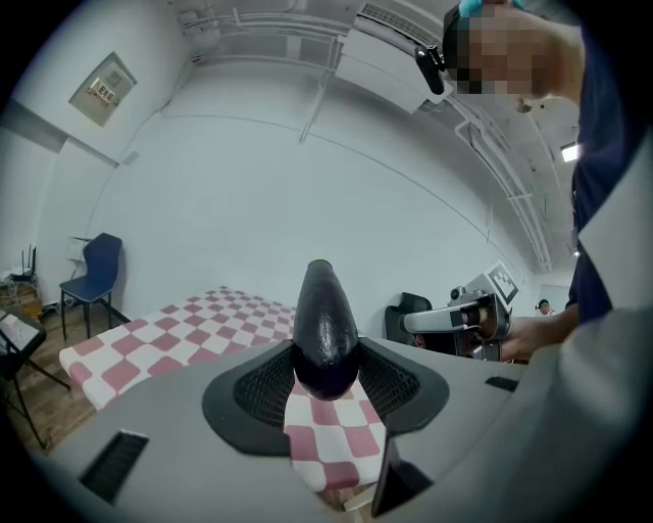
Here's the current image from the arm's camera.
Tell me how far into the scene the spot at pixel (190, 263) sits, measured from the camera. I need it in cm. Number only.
93.9

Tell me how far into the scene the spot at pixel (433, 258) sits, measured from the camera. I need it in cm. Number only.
131.0

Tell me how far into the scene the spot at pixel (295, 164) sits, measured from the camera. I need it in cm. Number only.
105.9

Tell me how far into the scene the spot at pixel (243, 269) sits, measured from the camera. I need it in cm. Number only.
102.0

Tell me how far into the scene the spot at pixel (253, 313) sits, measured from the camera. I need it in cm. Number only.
75.7

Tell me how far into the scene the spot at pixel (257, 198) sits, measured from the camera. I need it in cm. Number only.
102.2

